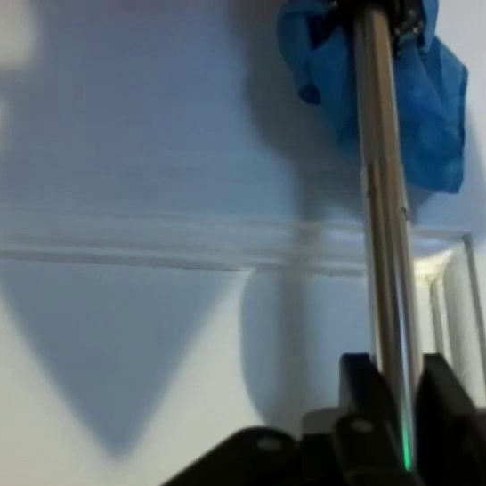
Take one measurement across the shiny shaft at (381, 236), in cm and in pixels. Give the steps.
Actual size: about 1.1 cm
Endpoints: (366, 238), (408, 235)
Size in the image = sqrt((408 - 366)^2 + (238 - 235)^2) = 42 px
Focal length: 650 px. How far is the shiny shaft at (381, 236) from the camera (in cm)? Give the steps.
Depth = focal length * actual size / size in the image = 650 * 1.1 / 42 = 17.0 cm
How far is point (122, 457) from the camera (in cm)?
20.6
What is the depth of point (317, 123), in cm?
24.9
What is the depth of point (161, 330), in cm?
22.4
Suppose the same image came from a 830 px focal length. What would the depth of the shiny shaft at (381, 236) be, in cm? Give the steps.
Depth = focal length * actual size / size in the image = 830 * 1.1 / 42 = 21.7 cm
